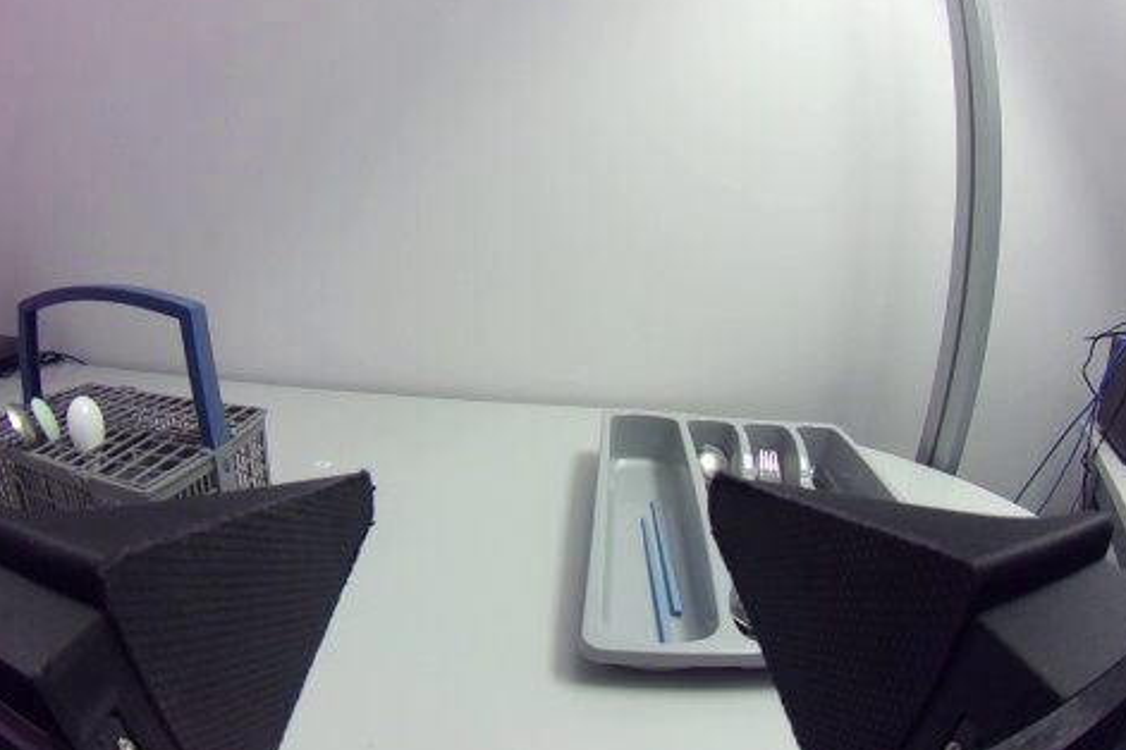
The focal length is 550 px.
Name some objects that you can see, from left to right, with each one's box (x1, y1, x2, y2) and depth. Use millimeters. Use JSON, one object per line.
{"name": "gray cutlery tray", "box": [581, 413, 896, 669], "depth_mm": 609}
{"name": "metal fork", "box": [755, 449, 784, 482], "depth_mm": 565}

